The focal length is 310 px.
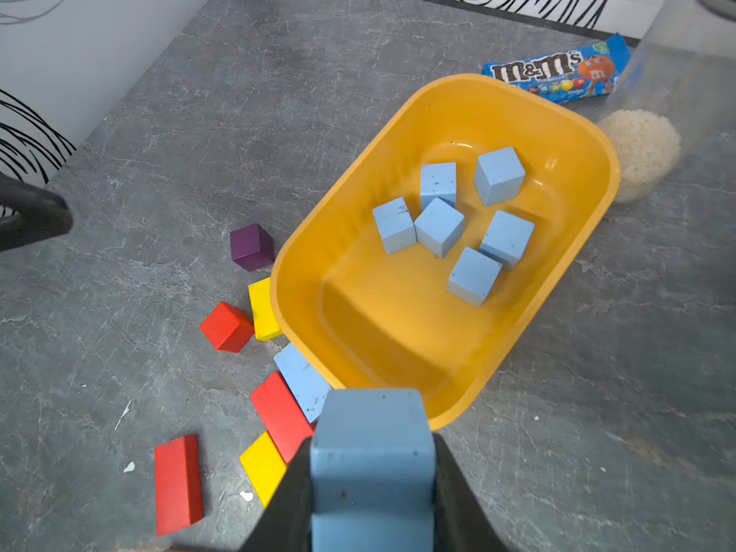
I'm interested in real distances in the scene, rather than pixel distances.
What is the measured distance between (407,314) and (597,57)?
0.960ft

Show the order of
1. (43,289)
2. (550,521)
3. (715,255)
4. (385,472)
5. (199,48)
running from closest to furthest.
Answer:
(385,472) → (550,521) → (715,255) → (43,289) → (199,48)

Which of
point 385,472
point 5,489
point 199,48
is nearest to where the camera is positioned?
point 385,472

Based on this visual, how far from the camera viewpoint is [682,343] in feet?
0.720

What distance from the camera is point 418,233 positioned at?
0.865ft

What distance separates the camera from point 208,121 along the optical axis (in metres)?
0.394

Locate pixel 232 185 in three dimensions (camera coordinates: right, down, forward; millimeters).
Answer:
(-153, -96, 352)

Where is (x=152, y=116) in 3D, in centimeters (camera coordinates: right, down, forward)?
(-29.3, -20.2, 41.9)

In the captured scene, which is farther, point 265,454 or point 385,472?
point 265,454

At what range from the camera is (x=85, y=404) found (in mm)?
302

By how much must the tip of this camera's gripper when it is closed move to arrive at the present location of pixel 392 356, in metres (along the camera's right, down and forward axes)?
(0.019, 0.012, 0.159)

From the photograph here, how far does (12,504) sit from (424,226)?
1.442 feet

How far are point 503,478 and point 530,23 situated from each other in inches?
17.01

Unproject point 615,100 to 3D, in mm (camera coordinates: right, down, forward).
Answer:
(172, -114, 213)

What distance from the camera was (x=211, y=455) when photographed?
262mm

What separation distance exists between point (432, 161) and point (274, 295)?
194mm

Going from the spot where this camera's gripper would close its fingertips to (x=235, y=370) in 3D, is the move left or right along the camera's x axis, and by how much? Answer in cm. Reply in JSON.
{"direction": "left", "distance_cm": 12.2}

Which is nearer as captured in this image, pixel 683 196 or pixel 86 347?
pixel 683 196

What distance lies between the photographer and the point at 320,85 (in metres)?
0.374

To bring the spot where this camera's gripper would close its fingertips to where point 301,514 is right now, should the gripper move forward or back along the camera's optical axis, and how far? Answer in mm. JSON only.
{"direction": "back", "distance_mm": 26}

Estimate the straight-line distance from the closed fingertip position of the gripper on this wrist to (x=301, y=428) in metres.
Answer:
0.164

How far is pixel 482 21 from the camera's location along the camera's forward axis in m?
0.353

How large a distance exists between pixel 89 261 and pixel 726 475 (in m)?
0.589

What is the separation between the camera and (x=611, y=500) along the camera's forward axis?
20.1 cm

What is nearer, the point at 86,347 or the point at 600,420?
the point at 600,420

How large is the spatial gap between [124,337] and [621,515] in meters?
0.436

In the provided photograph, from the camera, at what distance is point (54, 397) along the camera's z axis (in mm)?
312
